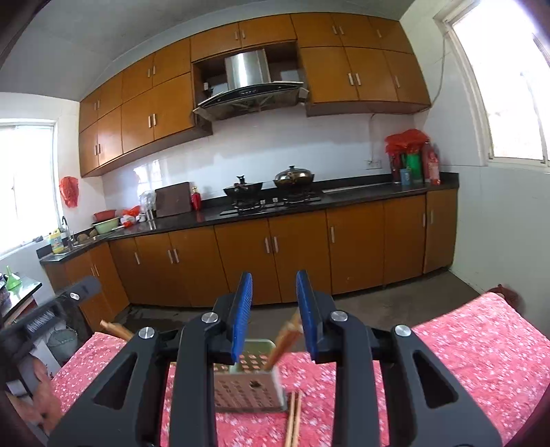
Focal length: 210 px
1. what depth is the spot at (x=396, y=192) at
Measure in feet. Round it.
4 feet
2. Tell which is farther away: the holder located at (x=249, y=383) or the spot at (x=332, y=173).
the spot at (x=332, y=173)
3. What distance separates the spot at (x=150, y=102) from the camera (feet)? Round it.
5 feet
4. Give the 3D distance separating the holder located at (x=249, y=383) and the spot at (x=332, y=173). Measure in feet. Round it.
6 feet
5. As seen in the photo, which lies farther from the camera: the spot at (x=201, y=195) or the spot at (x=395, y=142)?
the spot at (x=201, y=195)
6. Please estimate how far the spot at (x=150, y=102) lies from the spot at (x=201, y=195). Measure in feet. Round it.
3 feet
